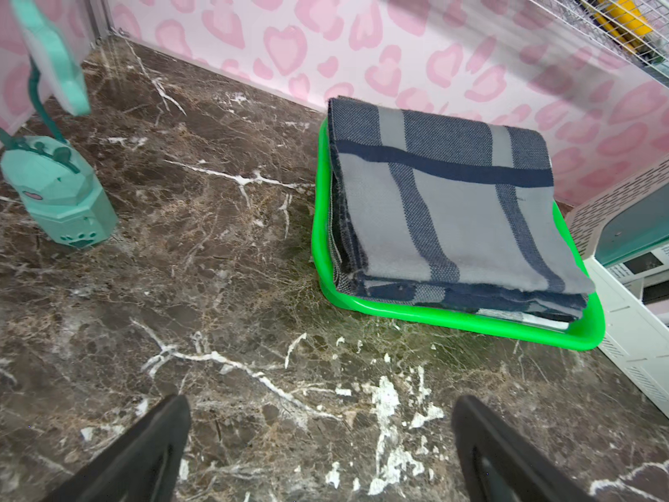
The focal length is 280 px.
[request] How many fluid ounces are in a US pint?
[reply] There are 16 US fluid ounces in a US pint.
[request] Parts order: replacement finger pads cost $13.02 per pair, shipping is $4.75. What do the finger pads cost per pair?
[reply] The finger pads cost $13.02 per pair.
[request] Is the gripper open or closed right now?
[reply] The gripper is open, with its two fingers spread apart.
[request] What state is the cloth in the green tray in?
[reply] Folded and lying flat
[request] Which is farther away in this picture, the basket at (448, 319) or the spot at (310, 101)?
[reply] Probably the spot at (310, 101).
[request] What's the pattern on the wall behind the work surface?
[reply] Pink hearts
